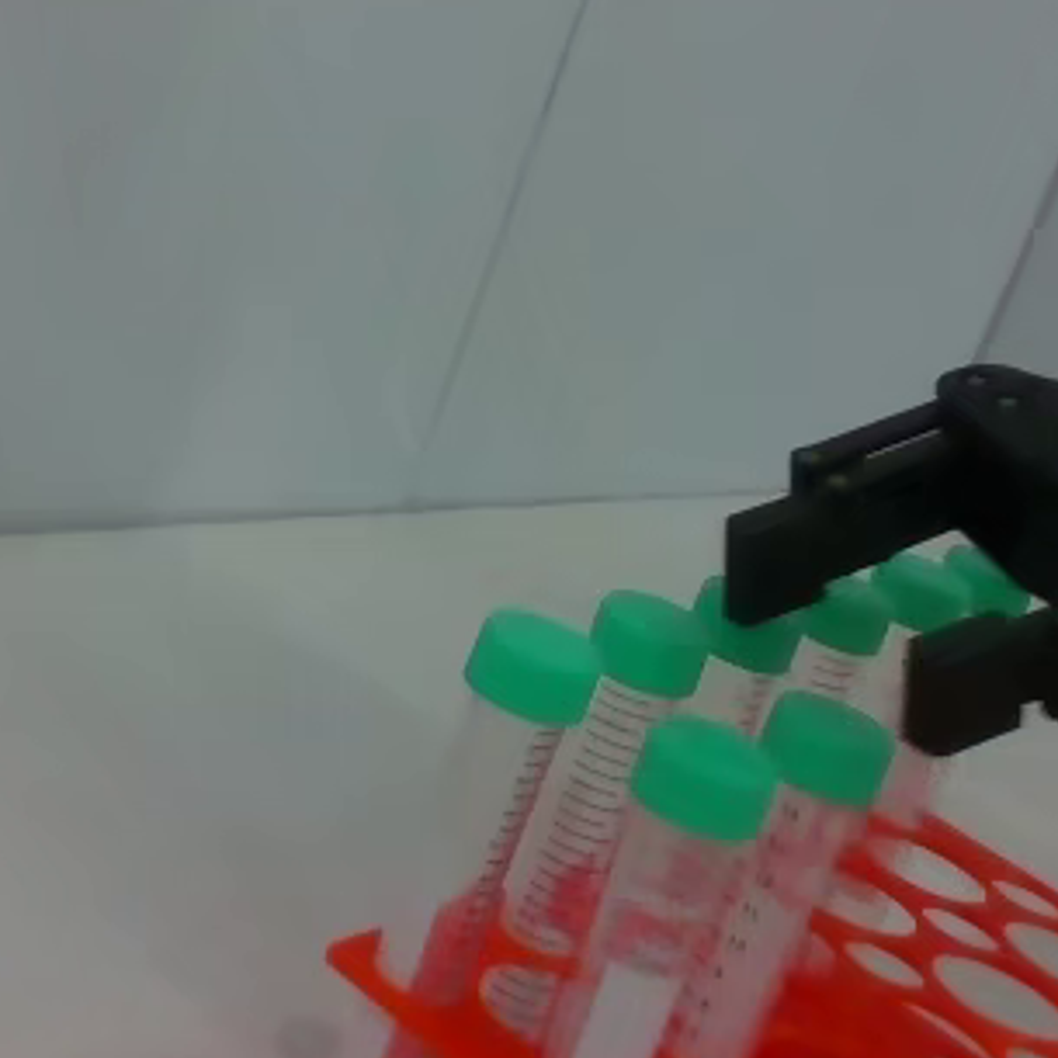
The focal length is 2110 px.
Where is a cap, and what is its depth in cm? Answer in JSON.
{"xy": [702, 778], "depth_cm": 32.1}
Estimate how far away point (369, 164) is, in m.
0.675
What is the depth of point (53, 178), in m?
0.591
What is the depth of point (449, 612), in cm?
68.6
